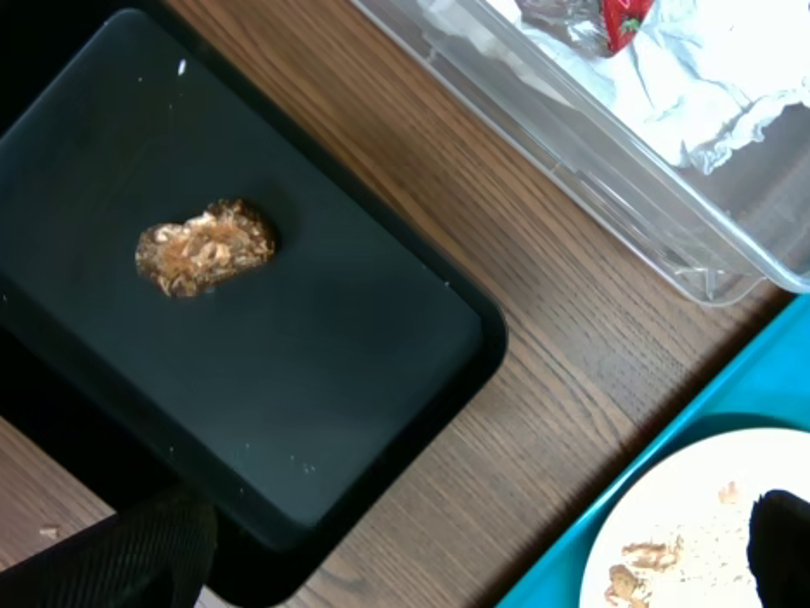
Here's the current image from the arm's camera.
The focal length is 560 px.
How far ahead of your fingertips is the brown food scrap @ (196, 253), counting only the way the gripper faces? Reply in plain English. 18.6 centimetres ahead.
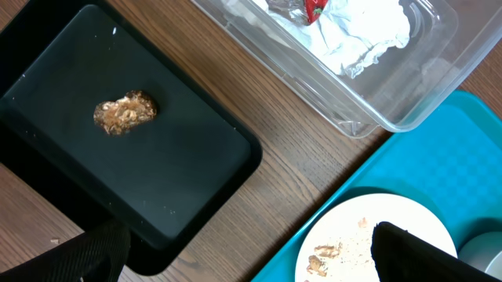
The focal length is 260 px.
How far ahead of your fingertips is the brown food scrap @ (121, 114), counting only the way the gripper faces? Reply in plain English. 18.6 centimetres ahead.
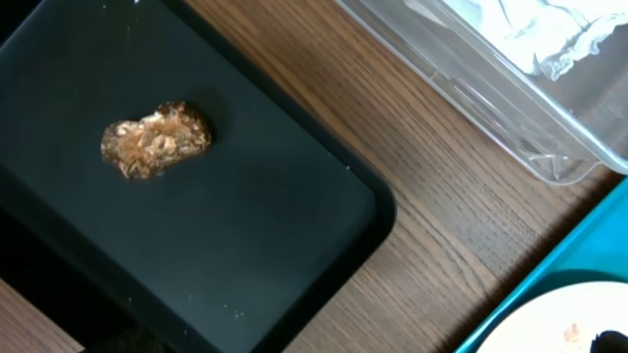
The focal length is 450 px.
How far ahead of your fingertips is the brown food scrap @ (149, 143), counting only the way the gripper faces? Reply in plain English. 18.6 centimetres ahead.
